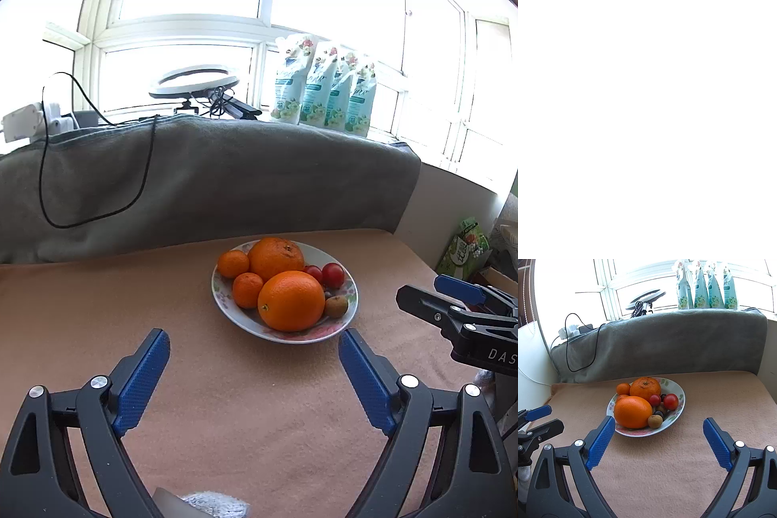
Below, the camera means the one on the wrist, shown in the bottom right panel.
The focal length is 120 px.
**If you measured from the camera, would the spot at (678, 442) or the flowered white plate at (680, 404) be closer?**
The closer one is the spot at (678, 442).

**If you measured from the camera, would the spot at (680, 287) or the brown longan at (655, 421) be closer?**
The closer one is the brown longan at (655, 421).

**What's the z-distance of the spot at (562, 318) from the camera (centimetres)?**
Around 49.0 cm.

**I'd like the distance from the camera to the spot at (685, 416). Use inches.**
The camera is 9.5 in from the spot at (685, 416).

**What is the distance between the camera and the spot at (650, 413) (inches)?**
The depth is 9.0 in.

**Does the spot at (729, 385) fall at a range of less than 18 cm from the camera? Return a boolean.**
false

